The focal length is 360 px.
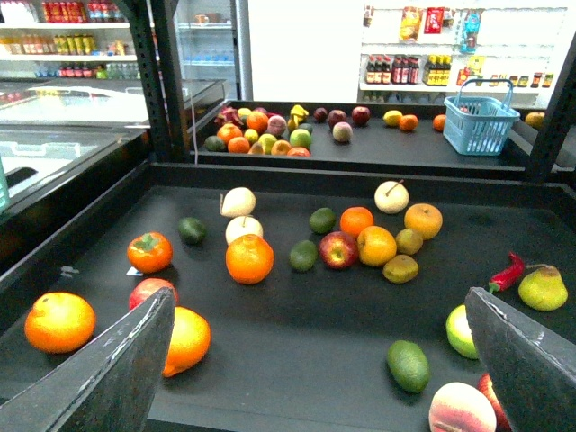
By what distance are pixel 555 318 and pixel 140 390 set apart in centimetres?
75.5

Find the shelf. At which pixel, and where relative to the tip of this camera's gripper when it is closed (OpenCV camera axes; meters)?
[297, 359], offset (0.007, 0.199, 0.469)

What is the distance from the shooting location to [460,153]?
4.431ft

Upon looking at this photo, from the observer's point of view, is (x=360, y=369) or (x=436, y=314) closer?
(x=360, y=369)

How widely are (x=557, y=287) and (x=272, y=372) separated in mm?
511

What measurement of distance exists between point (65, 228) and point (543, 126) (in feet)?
3.900

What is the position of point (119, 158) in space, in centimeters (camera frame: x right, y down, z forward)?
(-46.5, -16.9, 98.1)

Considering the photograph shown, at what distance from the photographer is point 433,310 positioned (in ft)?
2.152

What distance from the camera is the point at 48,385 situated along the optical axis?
0.065 meters

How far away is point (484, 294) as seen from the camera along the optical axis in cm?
9.4

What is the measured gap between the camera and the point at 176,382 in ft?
1.758

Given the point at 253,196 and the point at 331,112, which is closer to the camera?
the point at 253,196

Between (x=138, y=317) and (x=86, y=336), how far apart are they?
587 millimetres

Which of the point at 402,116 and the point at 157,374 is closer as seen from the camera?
the point at 157,374

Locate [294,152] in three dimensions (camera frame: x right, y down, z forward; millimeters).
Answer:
(22, -233, 1231)

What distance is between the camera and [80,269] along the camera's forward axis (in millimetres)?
771

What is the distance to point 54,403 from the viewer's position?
6.1 centimetres

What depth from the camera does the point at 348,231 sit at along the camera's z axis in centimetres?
83.0
